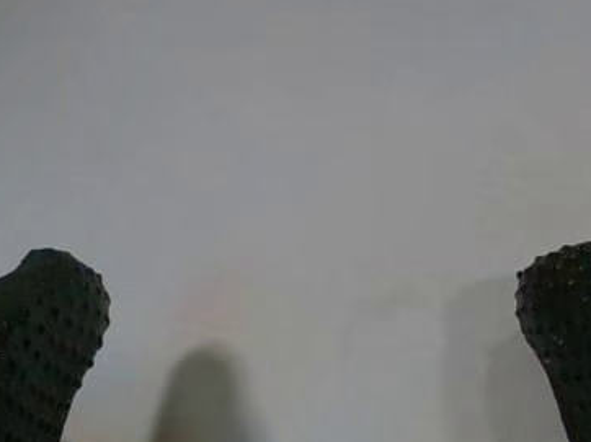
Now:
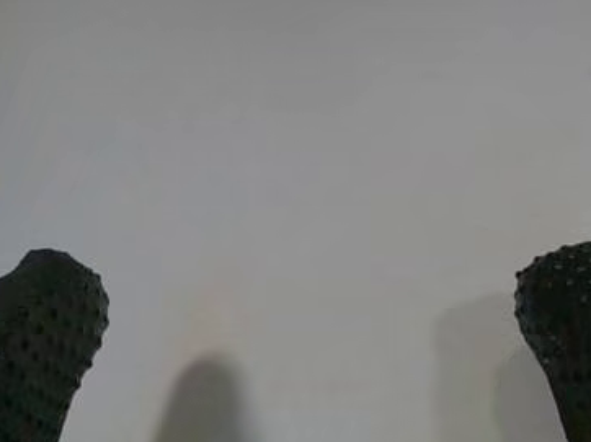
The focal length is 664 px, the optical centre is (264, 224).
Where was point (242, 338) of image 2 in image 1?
[374, 265]
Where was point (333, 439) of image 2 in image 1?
[479, 383]
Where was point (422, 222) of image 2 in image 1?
[583, 159]
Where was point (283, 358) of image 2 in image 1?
[420, 290]
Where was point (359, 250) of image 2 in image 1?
[509, 183]
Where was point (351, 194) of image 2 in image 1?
[499, 122]
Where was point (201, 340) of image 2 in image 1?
[328, 262]
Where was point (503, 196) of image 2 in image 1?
out of view
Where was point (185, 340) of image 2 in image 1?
[310, 261]
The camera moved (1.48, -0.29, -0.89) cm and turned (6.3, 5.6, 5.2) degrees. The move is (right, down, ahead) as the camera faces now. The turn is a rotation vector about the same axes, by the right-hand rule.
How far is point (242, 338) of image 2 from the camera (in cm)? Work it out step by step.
Same point in image 1: (374, 265)
Lens distortion: small
Corrected for the turn = (374, 265) rotated by (-6.3, -5.6, -5.2) degrees = (316, 331)
Parallax in x = 316 - 242 = 74 px
Pixels from centre = 316 - 264 = 52 px
Depth = (focal length × move right - pixels from centre × move ahead) / parallax = (664 × 1.48 - 52 × (-0.89)) / 74 = (982.72 - (-46.28)) / 74 = 1029 / 74 = 13.9 cm
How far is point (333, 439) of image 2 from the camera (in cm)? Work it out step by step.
Same point in image 1: (479, 383)
Lens distortion: small
Corrected for the turn = (479, 383) rotated by (-6.3, -5.6, -5.2) degrees = (432, 439)
Parallax in x = 432 - 333 = 99 px
Pixels from centre = 432 - 264 = 168 px
Depth = (focal length × move right - pixels from centre × move ahead) / parallax = (664 × 1.48 - 168 × (-0.89)) / 99 = (982.72 - (-149.52)) / 99 = 1132.24 / 99 = 11.4 cm
